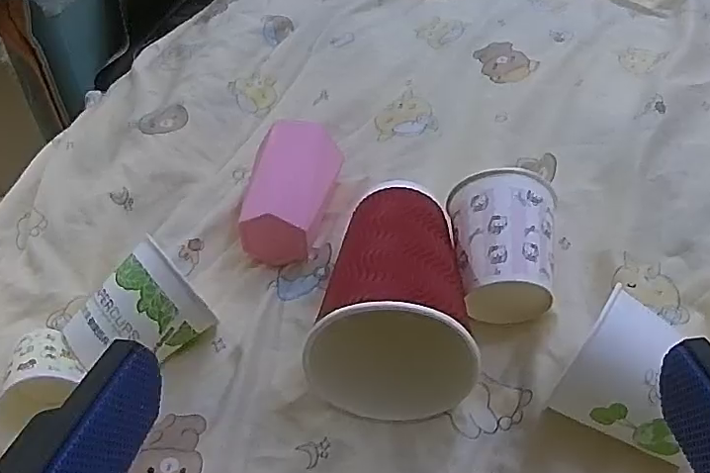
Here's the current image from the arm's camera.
width of the pink-print cup seen at column 500, row 246	5.5 cm
depth order the pink-print cup seen at column 500, row 246 vs the red cup seen at column 391, row 306 - farther	The pink-print cup
true length of the pink-print cup seen at column 500, row 246	8.9 cm
